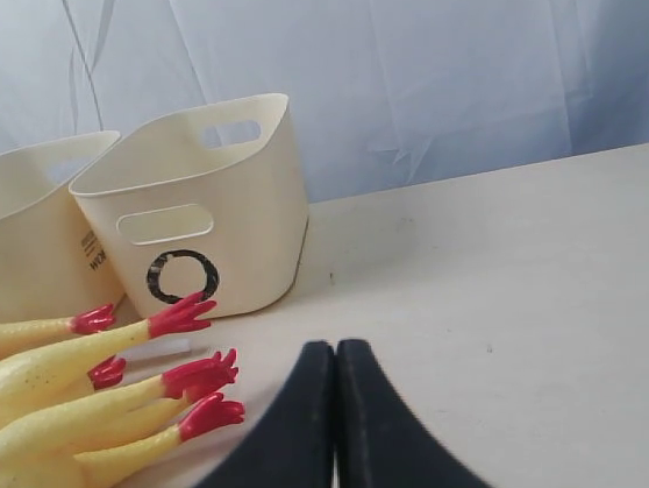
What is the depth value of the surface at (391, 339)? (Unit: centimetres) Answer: ~44.2 centimetres
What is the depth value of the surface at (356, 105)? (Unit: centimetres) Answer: ~78.0 centimetres
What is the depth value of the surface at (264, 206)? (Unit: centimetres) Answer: ~49.2 centimetres
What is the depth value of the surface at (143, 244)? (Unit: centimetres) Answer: ~48.9 centimetres
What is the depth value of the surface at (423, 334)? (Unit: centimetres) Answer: ~43.8 centimetres
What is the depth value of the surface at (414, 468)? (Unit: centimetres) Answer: ~7.2 centimetres
